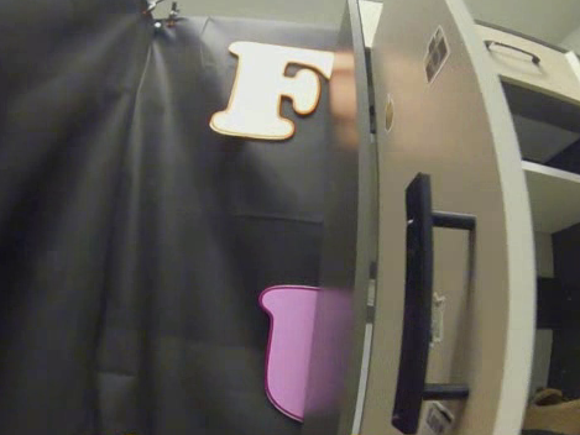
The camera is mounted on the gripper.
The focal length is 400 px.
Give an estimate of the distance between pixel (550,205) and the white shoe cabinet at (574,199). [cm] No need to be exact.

5 centimetres

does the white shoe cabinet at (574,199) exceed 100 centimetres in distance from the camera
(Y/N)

N

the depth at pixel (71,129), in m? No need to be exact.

0.53 metres

